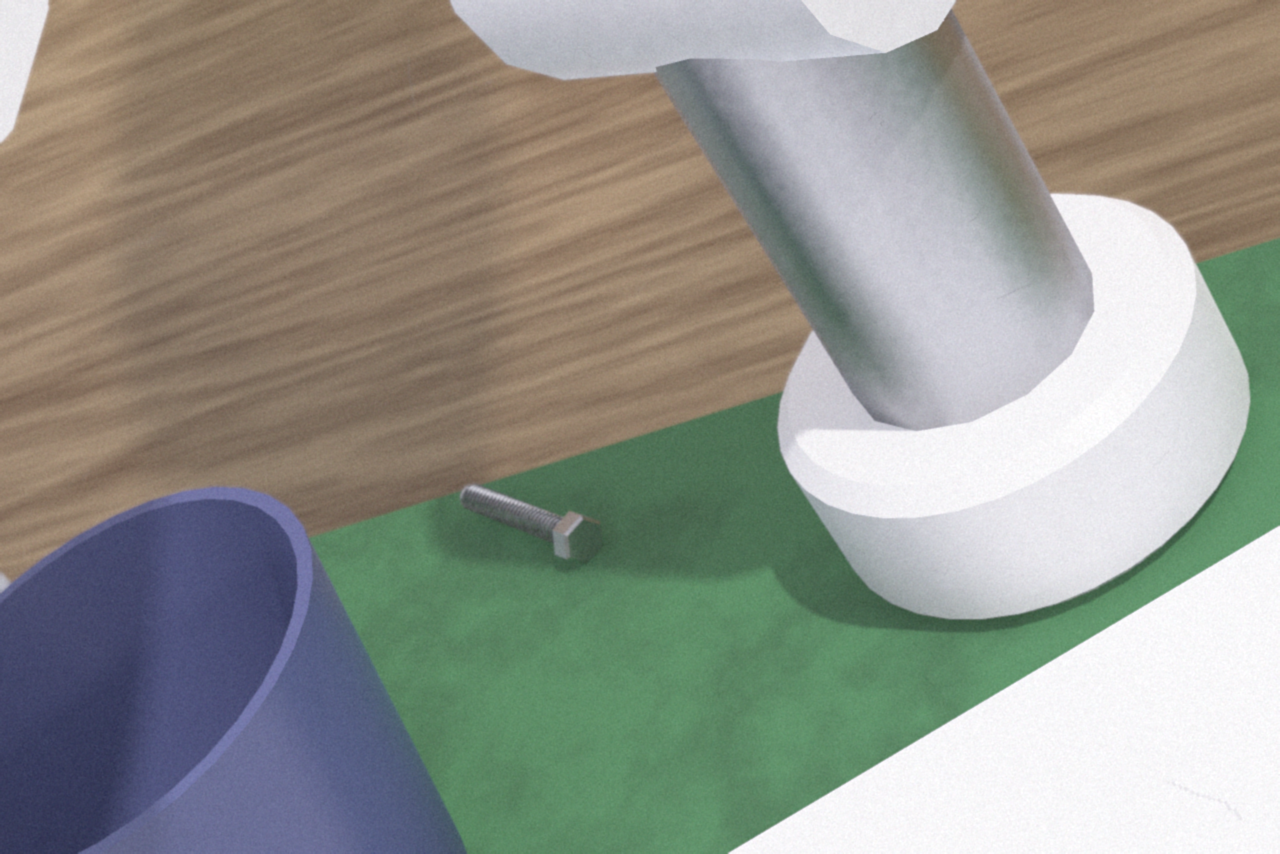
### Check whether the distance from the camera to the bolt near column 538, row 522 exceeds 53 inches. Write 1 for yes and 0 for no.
0

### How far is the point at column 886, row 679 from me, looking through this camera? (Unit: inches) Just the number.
19.4

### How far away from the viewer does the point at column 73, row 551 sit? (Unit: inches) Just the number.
20.2

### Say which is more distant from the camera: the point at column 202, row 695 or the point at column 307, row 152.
point at column 307, row 152

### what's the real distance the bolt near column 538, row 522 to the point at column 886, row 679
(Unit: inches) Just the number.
4.0

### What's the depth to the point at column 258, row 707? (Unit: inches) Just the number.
17.5

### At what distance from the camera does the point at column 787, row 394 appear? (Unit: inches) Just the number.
20.0

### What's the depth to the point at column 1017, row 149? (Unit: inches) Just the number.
18.3

